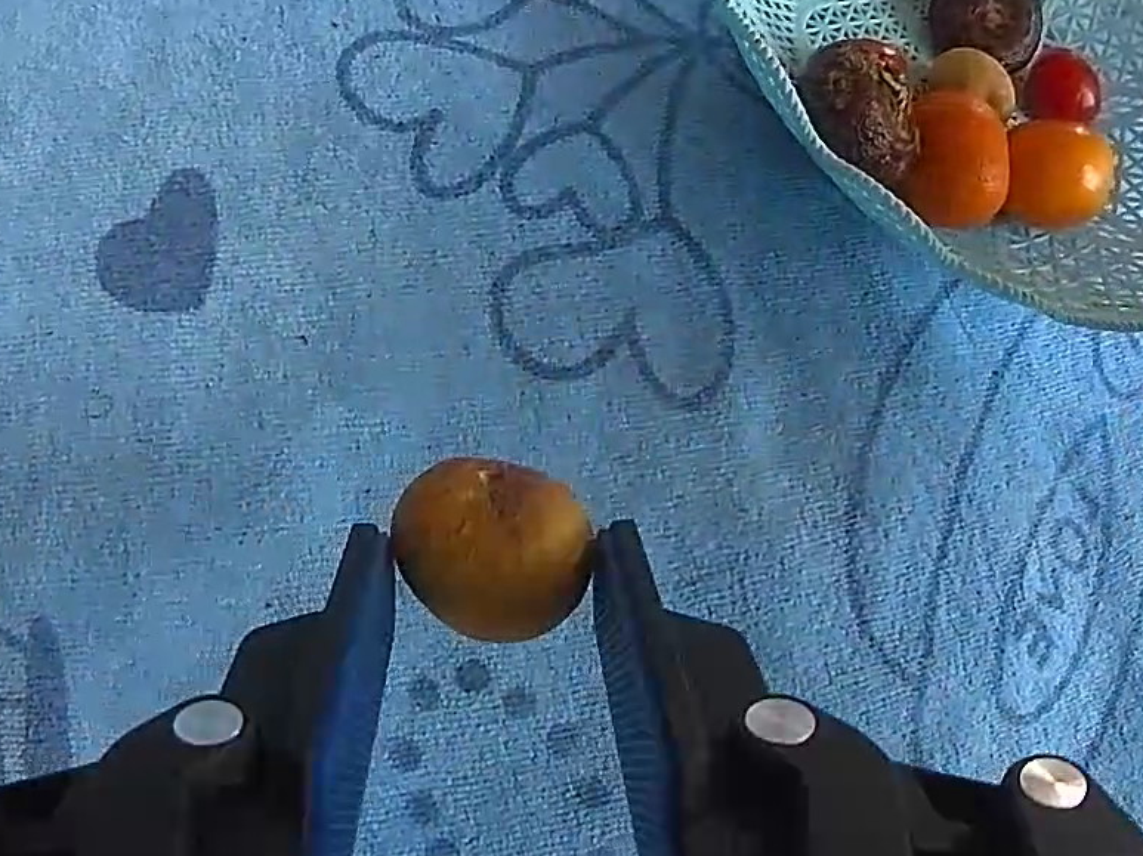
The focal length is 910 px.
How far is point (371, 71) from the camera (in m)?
0.233
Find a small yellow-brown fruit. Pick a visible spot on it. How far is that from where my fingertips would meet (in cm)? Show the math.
Where the fingertips would meet: pixel (491, 555), depth ≈ 13.1 cm
Small yellow-brown fruit: pixel (488, 540), depth ≈ 12.0 cm
Forward = object depth - fingertip depth = 12.0 - 13.1 = -1.1 cm
Right of the fingertips ≈ 0.0 cm
Down from the fingertips ≈ -0.5 cm
Distance = √(forward² + right² + down²) = √((-1.1)² + 0.0² + (-0.5)²) = 1.2 cm
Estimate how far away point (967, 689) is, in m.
0.203
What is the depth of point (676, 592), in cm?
20.3
